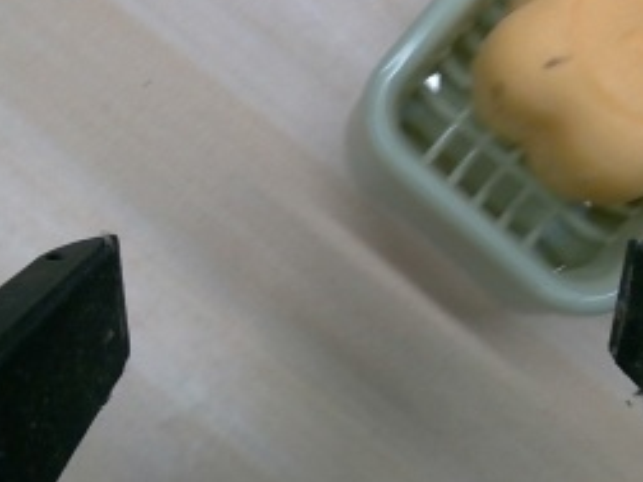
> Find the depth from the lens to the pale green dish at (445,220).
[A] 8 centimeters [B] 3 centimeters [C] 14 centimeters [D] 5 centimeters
C
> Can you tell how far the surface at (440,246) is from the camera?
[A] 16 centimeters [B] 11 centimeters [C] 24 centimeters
A
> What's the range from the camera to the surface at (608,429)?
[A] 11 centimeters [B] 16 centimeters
B
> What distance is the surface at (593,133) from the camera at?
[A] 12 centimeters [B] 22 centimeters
A
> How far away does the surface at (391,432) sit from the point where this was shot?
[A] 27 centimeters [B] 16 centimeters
B
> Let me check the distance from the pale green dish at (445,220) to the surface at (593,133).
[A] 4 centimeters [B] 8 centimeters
A
